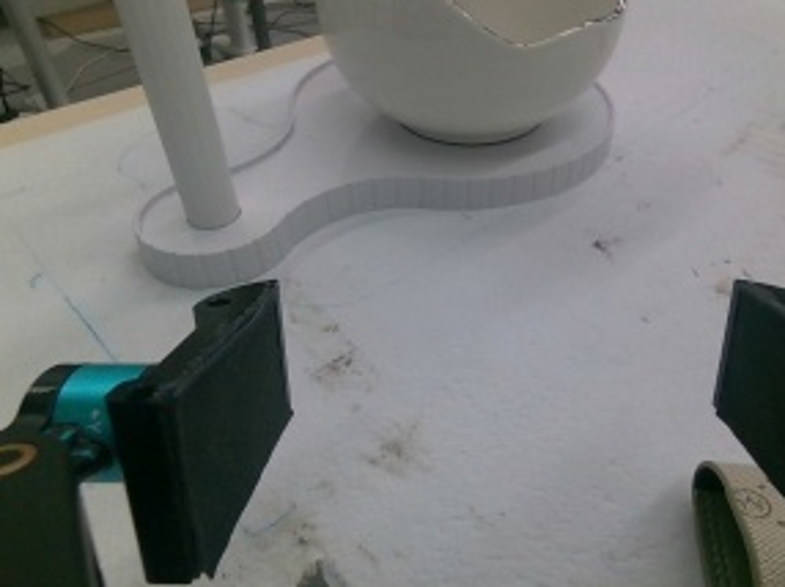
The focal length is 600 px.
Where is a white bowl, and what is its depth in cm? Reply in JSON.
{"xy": [467, 56], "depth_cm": 22.2}
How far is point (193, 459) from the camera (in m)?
0.074
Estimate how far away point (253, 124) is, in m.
0.292
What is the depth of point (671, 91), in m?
0.380
